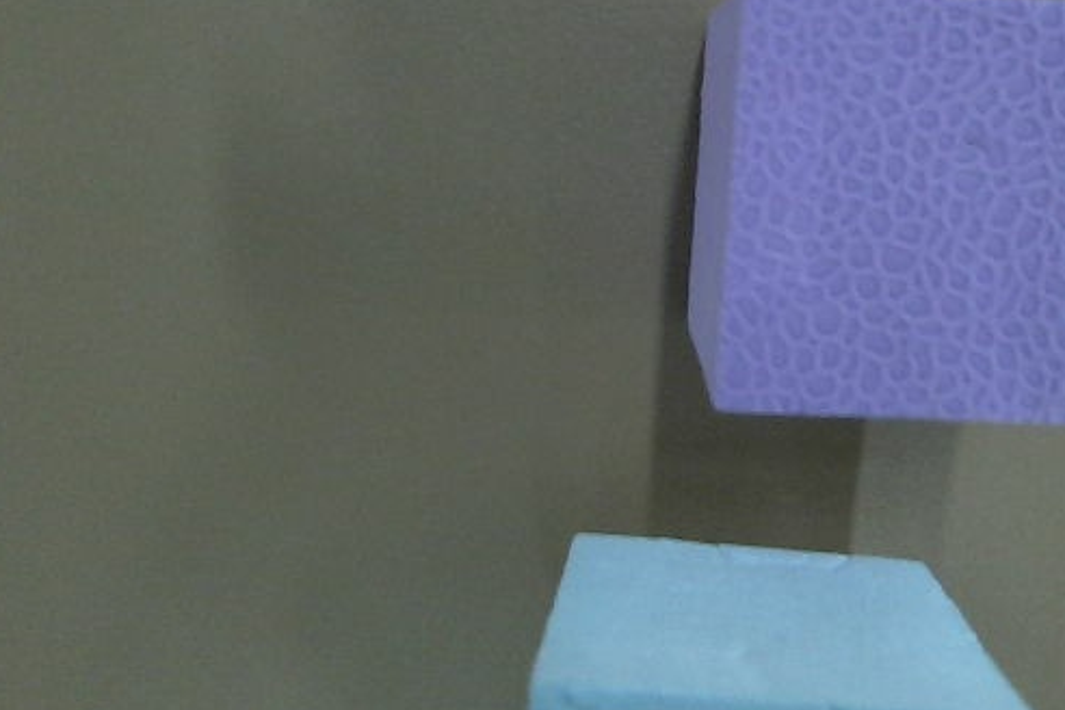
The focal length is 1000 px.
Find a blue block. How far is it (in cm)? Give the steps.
Location: (765, 652)
Opposite edges: (542, 642), (981, 642)
Size in pixels = 981 − 542 = 439 px
Real size ≈ 5.9 cm
Distance from the camera = focal length × real size / size in pixels = 1000 × 5.9 / 439 = 13.4 cm
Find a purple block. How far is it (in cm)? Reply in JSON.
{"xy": [936, 230], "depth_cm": 14.0}
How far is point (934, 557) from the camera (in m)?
0.212
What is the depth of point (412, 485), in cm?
20.3
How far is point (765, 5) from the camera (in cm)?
13.5
